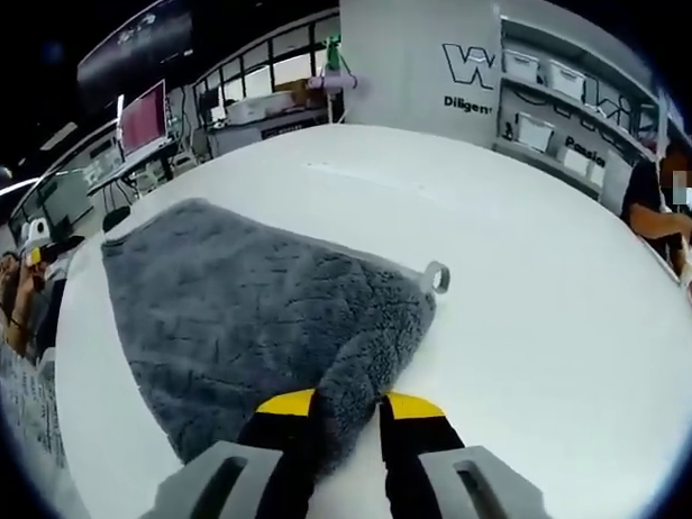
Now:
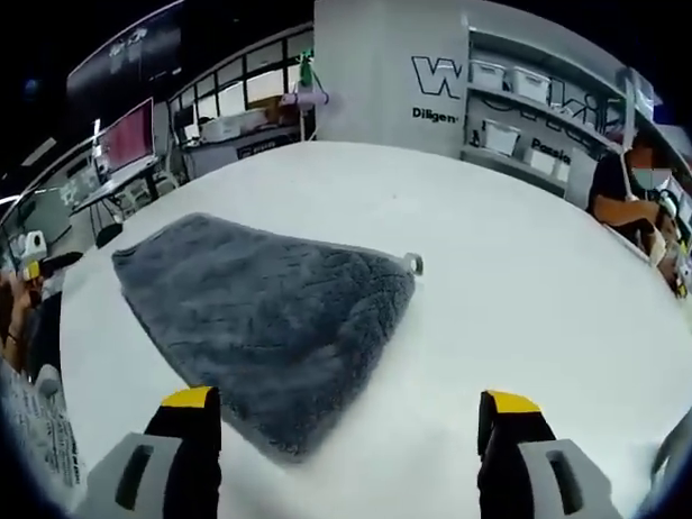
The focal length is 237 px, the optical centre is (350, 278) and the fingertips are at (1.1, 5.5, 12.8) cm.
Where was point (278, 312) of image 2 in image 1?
[250, 340]
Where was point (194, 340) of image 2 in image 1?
[154, 361]
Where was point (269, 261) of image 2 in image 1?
[251, 263]
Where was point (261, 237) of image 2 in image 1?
[251, 230]
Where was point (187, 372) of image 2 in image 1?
[144, 398]
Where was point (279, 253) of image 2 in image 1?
[265, 253]
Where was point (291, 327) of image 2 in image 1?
[264, 365]
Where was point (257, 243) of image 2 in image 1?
[246, 238]
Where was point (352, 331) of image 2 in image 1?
[334, 385]
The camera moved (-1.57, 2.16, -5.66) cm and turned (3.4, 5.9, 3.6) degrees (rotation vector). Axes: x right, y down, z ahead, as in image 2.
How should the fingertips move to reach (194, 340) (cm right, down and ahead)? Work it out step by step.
Same point in image 1: (154, 361)
Lens distortion: too large to triangulate
Depth by eye ≈ 15.3 cm
Right of the camera ≈ -12.2 cm
Down from the camera ≈ 4.9 cm
Offset = (right, down, depth) - fingertips = (-12.2, 4.9, 15.3) - (1.1, 5.5, 12.8) = (-13.3, -0.6, 2.5) cm
Would closing now pinch that exact spot? no
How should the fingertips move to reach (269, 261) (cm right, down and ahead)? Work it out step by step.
Same point in image 1: (251, 263)
Lens distortion: small
Without the rotation = (251, 263) rotated by (-3.4, -5.9, -3.6) degrees = (221, 284)
Disparity in x = 221 - 269 = -48 px
Pixels from centre = 221 - 350 = -129 px
Depth = (focal length * move right - pixels from centre * move ahead) / disparity = (237 * (-1.57) - (-129) * (-5.66)) / (-48) = (-372.09 - 730.14) / (-48) = -1102.23 / (-48) = 23.0 cm
Right of the camera ≈ -8.2 cm
Down from the camera ≈ -1.7 cm
Offset = (right, down, depth) - fingertips = (-8.2, -1.7, 23.0) - (1.1, 5.5, 12.8) = (-9.3, -7.2, 10.2) cm
Would closing now pinch that exact spot? no
